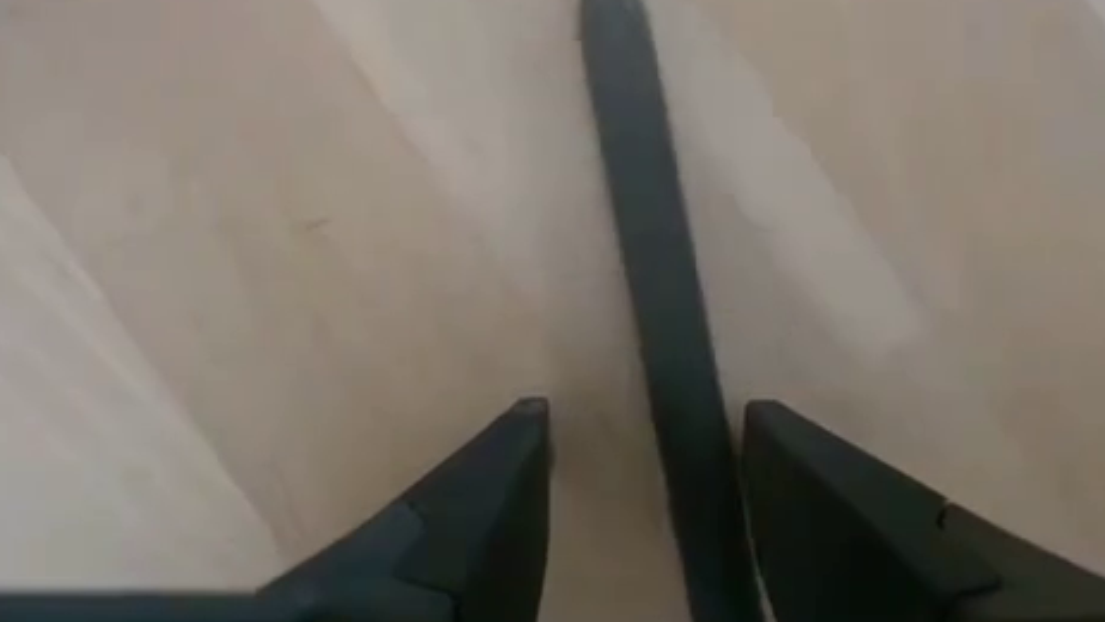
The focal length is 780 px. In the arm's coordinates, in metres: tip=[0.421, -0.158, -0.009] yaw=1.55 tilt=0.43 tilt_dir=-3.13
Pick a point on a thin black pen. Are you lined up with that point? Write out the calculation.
Thin black pen: pixel (658, 319)
Going straight down, the gripper lands at: (654, 444)
Offset right in the picture ≈ 0.000 m
Offset up in the picture ≈ 0.017 m
Picture right, in the arm's axes = (cos(yaw), sin(yaw)) = (cos(1.55), sin(1.55)) = (0.021, 1.000)
Picture up, in the arm's axes = (-sin(yaw), cos(yaw)) = (-1.000, 0.021)
Move = offset right · picture right + offset up · picture up = 0.000 · (0.021, 1.000) + 0.017 · (-1.000, 0.021) = (-0.017, 0.000) m
Target = tip + move = (0.421, -0.158) + (-0.017, 0.000) = (0.404, -0.158) m
Distance to move = √((-0.017)² + 0.000²) = 0.017 m
Lined up (within 0.02 m)? 0.017 < 0.02, so yes
